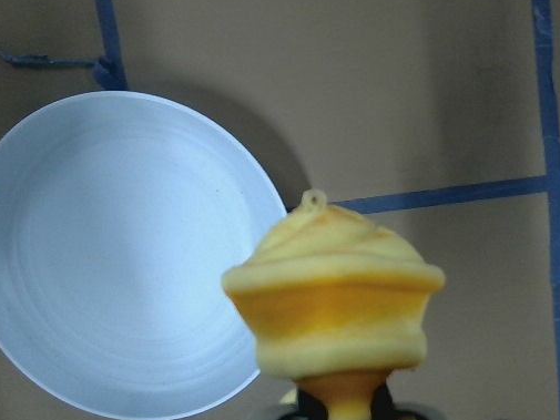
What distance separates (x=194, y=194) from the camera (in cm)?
31.3

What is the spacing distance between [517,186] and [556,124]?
0.040 meters

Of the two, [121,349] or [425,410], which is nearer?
[425,410]

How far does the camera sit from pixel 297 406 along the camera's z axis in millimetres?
128

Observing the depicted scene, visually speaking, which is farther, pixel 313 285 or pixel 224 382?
pixel 224 382

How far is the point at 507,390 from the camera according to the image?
32.1 centimetres

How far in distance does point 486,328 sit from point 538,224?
71 mm

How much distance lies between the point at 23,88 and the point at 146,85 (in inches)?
2.98

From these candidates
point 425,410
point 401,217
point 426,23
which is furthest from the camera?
point 401,217

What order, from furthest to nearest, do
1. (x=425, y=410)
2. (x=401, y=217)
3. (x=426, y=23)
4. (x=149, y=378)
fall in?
(x=149, y=378)
(x=401, y=217)
(x=426, y=23)
(x=425, y=410)

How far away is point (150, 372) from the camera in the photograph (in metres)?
0.332

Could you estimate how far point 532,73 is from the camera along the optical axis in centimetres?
28.0

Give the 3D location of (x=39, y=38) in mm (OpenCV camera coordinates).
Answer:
(-141, -101, 305)

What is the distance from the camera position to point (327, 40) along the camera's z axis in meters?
0.288

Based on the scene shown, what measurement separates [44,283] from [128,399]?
0.090 metres

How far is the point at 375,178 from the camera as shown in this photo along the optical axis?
301 millimetres

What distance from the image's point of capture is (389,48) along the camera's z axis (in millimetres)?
285

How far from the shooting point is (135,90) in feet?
1.004

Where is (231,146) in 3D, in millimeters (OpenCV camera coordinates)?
(-27, -35, 282)

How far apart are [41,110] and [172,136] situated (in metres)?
0.071

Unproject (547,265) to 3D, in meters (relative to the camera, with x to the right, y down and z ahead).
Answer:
(0.159, 0.033, 0.302)

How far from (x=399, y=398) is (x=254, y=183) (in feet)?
0.550
